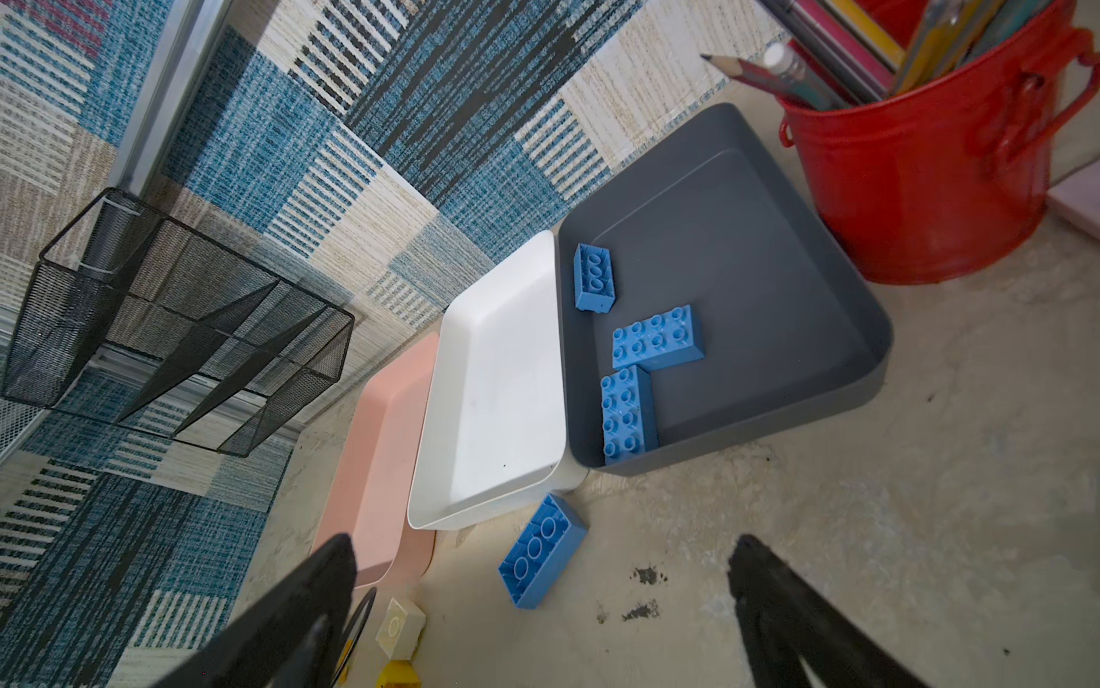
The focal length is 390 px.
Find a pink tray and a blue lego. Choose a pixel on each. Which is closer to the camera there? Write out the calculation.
Pink tray: pixel (368, 495), depth ≈ 49.7 cm
Blue lego: pixel (659, 342), depth ≈ 27.2 cm
Depths: 27.2 < 49.7
Closer to the camera: blue lego
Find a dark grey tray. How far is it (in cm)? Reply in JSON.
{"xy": [716, 239], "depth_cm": 31.3}
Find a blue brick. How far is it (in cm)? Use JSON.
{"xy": [593, 282], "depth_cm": 35.2}
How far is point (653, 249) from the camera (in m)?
0.36
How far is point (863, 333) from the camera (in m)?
0.21
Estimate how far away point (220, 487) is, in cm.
74.3
